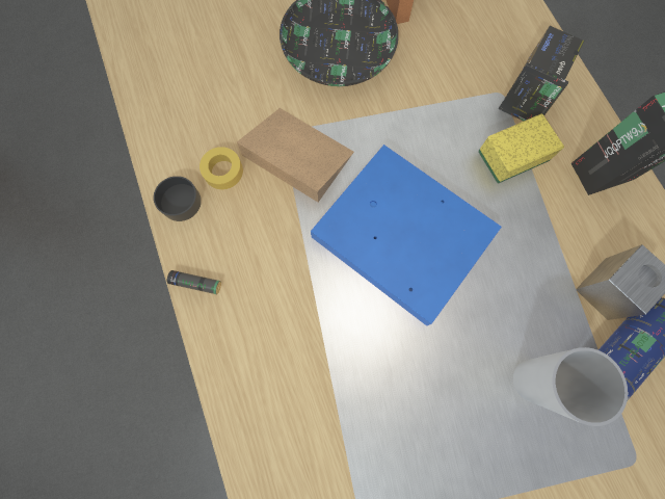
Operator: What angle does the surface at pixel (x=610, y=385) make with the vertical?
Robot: 6 degrees
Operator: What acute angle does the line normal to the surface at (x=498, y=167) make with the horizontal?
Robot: 0 degrees
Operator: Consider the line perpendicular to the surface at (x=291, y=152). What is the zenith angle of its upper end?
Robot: 22 degrees
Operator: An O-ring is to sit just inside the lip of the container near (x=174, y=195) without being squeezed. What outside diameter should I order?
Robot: 5 centimetres
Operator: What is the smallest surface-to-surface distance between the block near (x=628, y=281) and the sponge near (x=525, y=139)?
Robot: 15 centimetres
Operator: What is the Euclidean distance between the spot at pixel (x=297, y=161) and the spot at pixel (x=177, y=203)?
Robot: 17 centimetres
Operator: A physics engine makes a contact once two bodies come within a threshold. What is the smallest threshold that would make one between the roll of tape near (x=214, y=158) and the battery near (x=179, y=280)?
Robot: 12 centimetres
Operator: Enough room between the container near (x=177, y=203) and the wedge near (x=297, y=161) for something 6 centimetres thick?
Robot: yes
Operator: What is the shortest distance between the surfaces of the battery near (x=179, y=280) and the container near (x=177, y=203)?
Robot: 7 centimetres
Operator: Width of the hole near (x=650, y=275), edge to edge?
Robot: 3 centimetres
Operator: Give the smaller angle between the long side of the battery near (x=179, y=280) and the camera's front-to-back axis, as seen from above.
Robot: 79 degrees
